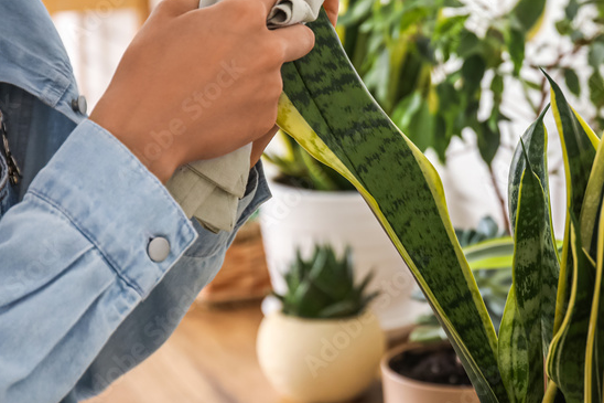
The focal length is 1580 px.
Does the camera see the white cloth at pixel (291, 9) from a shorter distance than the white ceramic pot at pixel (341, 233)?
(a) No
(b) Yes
(b) Yes
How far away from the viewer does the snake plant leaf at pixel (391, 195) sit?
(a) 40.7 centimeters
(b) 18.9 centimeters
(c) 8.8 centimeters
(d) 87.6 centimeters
(d) 87.6 centimeters
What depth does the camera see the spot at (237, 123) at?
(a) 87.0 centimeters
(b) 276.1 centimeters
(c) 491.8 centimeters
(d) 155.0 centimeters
(a) 87.0 centimeters
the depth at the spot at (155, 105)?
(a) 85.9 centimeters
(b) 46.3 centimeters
(a) 85.9 centimeters
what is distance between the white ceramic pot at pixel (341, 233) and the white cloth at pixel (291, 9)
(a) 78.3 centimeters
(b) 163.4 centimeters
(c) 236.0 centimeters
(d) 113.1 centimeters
(a) 78.3 centimeters
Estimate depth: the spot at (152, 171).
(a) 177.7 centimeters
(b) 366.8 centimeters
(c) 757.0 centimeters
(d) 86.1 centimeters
(d) 86.1 centimeters
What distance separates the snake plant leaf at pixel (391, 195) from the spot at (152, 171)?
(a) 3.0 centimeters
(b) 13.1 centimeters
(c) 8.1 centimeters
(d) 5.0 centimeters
(b) 13.1 centimeters
